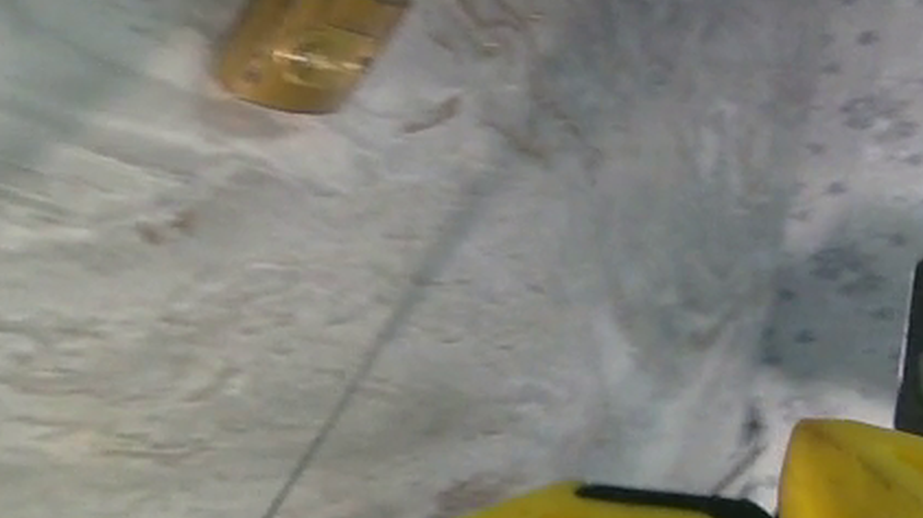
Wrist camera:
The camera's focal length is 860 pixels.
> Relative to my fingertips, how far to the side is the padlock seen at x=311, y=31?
Looks like 11 millimetres left.
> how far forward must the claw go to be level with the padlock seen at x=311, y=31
Roughly 65 millimetres ahead of the tips.
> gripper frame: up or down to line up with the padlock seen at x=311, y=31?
It's up in the gripper's frame.
